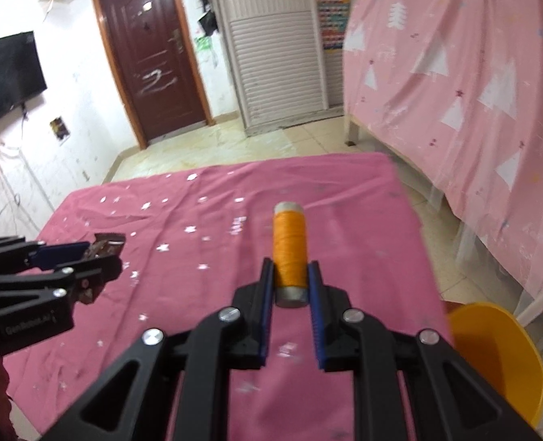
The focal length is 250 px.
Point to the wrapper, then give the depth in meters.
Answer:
[103, 247], 0.156 meters

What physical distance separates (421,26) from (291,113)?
1436mm

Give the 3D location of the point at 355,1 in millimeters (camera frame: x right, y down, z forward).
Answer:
(475, -1314, 993)

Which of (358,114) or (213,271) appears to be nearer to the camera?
(213,271)

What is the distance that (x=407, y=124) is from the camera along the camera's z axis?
1026 mm

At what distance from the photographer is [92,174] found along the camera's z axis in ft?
6.06

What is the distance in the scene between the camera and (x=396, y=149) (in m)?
1.17

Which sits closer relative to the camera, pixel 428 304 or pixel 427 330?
pixel 427 330

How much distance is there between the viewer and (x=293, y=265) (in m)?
0.12

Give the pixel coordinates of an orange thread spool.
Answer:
[288,245]

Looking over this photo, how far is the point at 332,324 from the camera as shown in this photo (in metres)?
0.07

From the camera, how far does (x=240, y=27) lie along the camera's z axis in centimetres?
145.6

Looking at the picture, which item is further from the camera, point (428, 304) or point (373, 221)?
point (373, 221)

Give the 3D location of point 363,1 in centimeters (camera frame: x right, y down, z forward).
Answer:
(50.2, -125.8, 93.3)

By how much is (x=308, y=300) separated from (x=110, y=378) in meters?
0.09

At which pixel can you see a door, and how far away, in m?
[152, 64], 1.972 m

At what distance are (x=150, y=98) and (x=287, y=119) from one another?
1510mm

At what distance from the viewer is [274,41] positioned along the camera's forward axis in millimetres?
1581

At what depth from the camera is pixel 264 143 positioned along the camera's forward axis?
1951 mm

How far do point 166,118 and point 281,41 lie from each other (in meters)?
1.49

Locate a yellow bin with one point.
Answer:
[495, 354]

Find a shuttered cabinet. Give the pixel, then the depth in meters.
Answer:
[277,47], 1.623 meters
